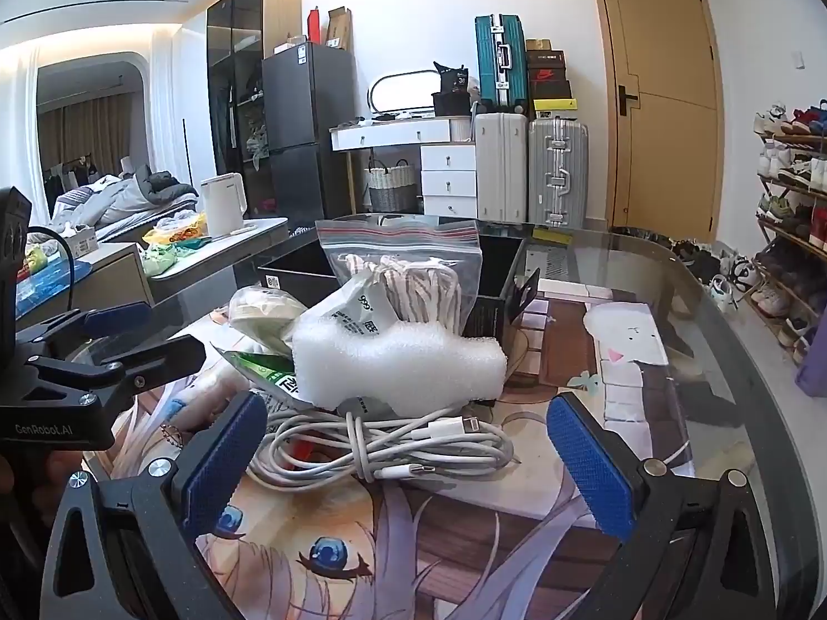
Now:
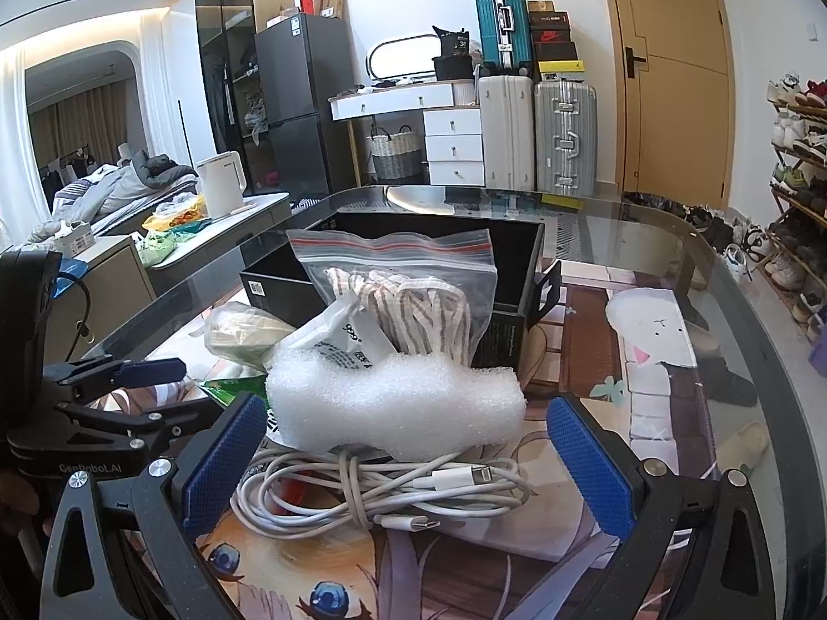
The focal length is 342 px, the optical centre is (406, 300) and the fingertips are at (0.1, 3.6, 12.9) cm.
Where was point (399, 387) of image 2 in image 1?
[402, 348]
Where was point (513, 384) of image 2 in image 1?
[495, 349]
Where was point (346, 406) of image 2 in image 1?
[357, 362]
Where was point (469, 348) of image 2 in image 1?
[460, 320]
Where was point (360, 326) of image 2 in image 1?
[373, 297]
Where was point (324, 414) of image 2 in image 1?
[338, 368]
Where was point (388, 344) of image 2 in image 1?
[393, 315]
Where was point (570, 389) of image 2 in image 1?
[548, 380]
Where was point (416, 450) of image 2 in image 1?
[413, 406]
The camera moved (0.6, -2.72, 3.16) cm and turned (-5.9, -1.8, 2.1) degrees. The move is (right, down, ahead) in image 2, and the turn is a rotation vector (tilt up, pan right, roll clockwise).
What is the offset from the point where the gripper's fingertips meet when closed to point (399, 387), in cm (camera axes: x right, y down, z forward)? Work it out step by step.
Same point in image 1: (402, 348)
Lens distortion: small
Without the rotation = (402, 348) rotated by (5.9, 1.8, -2.1) degrees = (414, 312)
Disparity in y = 312 - 387 = -75 px
Pixels from centre = 312 - 300 = 12 px
Depth = (focal length * move down - pixels from centre * move ahead) / disparity = (342 * (-2.72) - 12 * 3.16) / (-75) = (-930.24 - 37.92) / (-75) = -968.16 / (-75) = 12.9 cm
Right of the camera = (x - centre x) * depth / focal length = (399 - 406) * 12.9 / 342 = -0.3 cm
Down from the camera = (y - centre y) * depth / focal length = (387 - 300) * 12.9 / 342 = 3.3 cm
Offset = (right, down, depth) - fingertips = (-0.3, 3.3, 12.9) - (0.1, 3.6, 12.9) = (-0.4, -0.3, 0.0) cm
Is that point where the fingertips would close? yes
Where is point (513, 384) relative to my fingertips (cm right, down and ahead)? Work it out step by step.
Same point in image 1: (495, 349)
Lens distortion: small
Without the rotation = (495, 349) rotated by (5.9, 1.8, -2.1) degrees = (507, 310)
Disparity in y = 310 - 384 = -74 px
Pixels from centre = 310 - 300 = 10 px
Depth = (focal length * move down - pixels from centre * move ahead) / disparity = (342 * (-2.72) - 10 * 3.16) / (-74) = (-930.24 - 31.6) / (-74) = -961.84 / (-74) = 13.0 cm
Right of the camera ~ 4.3 cm
Down from the camera ~ 3.4 cm
Offset = (right, down, depth) - fingertips = (4.3, 3.4, 13.0) - (0.1, 3.6, 12.9) = (4.2, -0.2, 0.1) cm
Is that point where the fingertips would close? maybe
